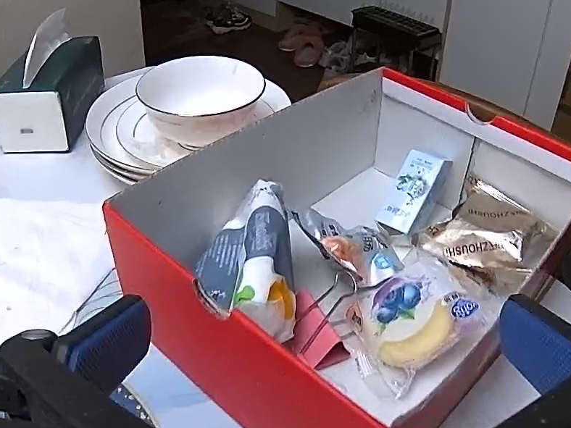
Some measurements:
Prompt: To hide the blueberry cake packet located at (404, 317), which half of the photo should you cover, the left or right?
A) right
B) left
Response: A)

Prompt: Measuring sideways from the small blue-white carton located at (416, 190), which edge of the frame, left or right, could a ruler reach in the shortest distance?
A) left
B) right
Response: B)

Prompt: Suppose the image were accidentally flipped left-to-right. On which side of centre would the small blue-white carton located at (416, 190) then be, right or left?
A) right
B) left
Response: B)

